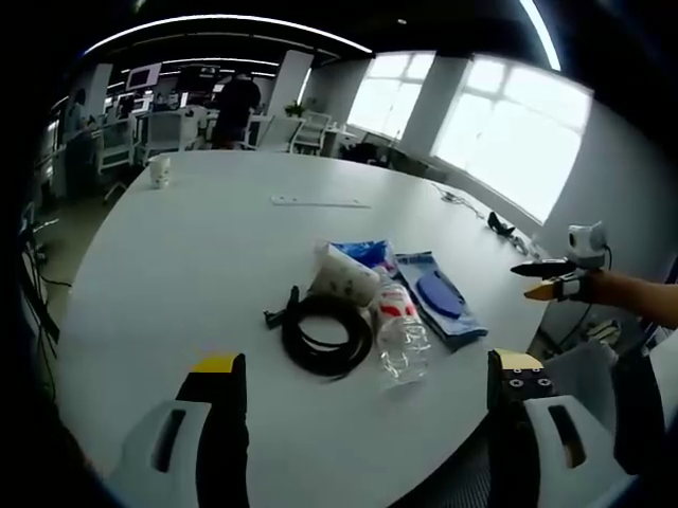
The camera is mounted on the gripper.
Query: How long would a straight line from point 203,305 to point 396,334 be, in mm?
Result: That's roughly 242 mm.
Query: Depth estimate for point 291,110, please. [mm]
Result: Roughly 2857 mm.
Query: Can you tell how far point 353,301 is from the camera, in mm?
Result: I'd estimate 292 mm.
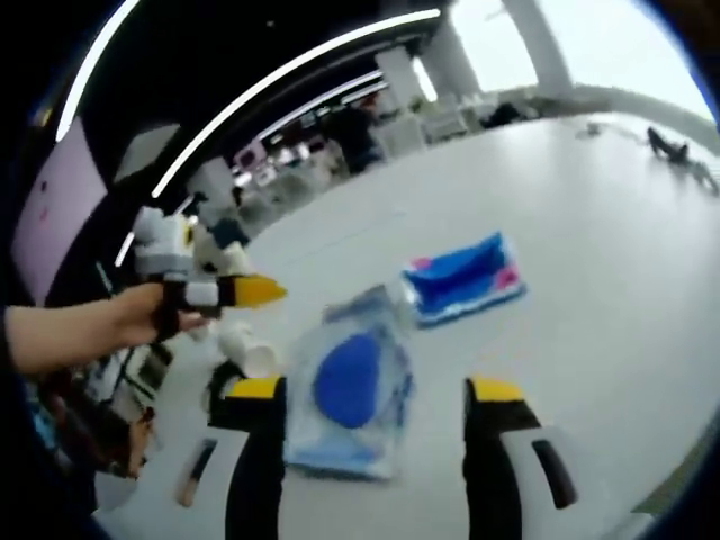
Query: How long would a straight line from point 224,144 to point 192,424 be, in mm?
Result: That's roughly 5809 mm.
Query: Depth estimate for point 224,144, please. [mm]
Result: Roughly 4069 mm.
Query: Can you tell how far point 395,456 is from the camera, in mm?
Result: I'd estimate 159 mm.
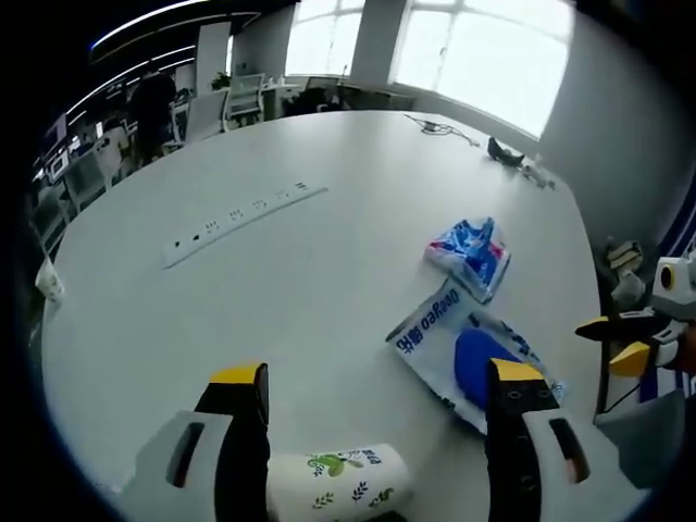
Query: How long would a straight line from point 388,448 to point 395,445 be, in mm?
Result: That's roughly 40 mm.
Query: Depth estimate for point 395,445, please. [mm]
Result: Roughly 149 mm.
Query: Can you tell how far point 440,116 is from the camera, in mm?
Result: I'd estimate 1378 mm.
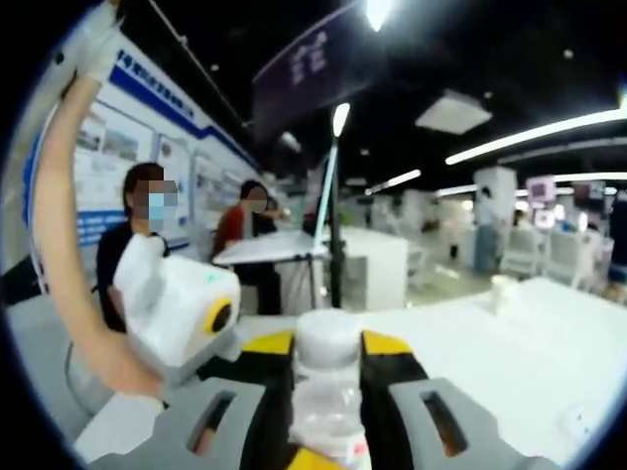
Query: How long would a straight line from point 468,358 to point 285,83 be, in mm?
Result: That's roughly 866 mm.
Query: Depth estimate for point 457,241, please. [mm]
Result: Roughly 3693 mm.
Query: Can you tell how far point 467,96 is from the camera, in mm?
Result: I'd estimate 1768 mm.
